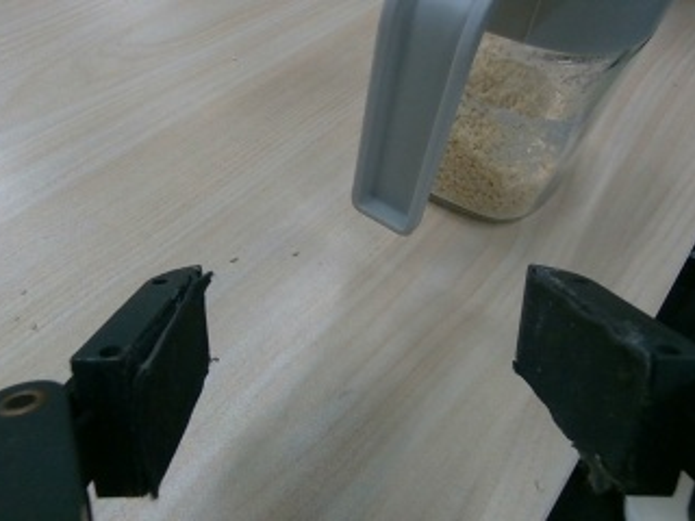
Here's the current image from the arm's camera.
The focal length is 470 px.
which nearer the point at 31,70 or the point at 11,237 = point at 11,237
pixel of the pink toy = not in this picture
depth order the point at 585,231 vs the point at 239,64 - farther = point at 239,64
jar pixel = 504,140
